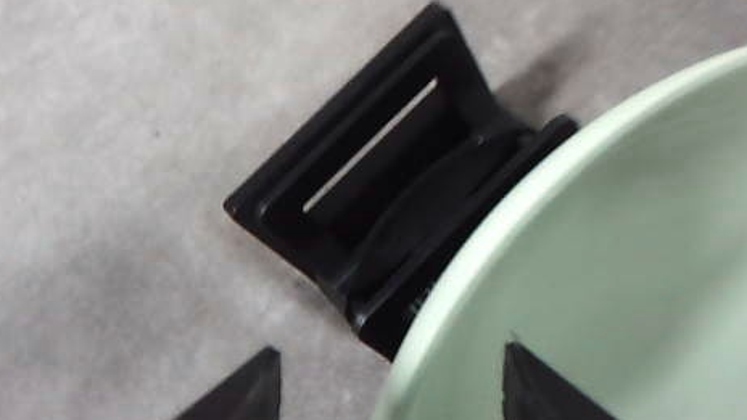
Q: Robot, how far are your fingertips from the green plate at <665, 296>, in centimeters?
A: The green plate at <665, 296> is 8.2 centimeters away.
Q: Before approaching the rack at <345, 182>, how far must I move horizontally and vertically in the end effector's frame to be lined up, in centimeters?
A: Move the gripper 1.8 centimeters left and 2.8 centimeters down.
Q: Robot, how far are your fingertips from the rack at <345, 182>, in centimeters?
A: The rack at <345, 182> is 17.2 centimeters away.
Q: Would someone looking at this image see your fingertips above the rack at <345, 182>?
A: No.
